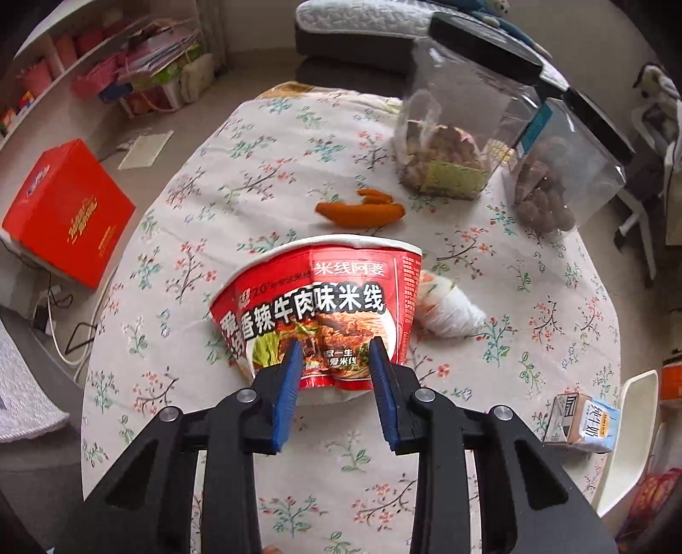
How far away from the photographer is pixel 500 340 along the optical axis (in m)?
0.186

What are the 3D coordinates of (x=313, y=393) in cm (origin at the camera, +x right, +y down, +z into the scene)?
(-1.3, 6.4, 14.1)

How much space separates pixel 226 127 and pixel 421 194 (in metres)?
0.250

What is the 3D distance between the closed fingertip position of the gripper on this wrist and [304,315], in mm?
24

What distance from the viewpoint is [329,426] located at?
6.47 inches

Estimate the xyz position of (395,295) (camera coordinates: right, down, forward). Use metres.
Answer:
(0.033, 0.008, 0.144)

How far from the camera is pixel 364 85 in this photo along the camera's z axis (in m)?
0.383

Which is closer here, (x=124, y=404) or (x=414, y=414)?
(x=414, y=414)

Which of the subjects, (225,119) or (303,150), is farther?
(225,119)

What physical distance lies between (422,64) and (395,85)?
0.318 m

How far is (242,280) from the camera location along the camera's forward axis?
15.1 cm

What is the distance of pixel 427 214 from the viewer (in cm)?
22.3

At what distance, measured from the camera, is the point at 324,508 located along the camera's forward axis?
0.459 ft

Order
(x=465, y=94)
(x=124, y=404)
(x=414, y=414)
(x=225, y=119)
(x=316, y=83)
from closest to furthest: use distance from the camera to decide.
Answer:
(x=414, y=414)
(x=465, y=94)
(x=124, y=404)
(x=316, y=83)
(x=225, y=119)

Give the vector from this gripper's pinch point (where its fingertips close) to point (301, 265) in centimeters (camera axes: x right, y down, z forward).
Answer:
(-1.8, -4.4, 0.9)

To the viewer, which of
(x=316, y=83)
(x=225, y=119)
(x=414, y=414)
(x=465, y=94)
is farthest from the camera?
(x=225, y=119)

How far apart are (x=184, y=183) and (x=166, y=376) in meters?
0.200

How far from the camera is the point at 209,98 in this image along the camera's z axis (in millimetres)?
718

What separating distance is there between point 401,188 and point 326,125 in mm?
115

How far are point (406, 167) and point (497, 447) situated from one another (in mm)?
231

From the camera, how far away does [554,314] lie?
0.638ft

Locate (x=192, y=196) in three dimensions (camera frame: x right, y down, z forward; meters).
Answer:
(-0.148, -0.089, 0.233)

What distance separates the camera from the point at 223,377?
173 mm

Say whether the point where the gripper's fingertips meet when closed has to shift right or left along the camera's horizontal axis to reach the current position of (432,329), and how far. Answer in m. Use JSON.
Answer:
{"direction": "right", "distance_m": 0.070}

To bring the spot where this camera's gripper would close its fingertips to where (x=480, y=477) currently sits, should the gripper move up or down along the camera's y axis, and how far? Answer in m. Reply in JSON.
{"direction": "down", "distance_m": 0.026}

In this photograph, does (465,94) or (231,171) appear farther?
(231,171)

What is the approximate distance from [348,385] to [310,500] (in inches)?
4.40
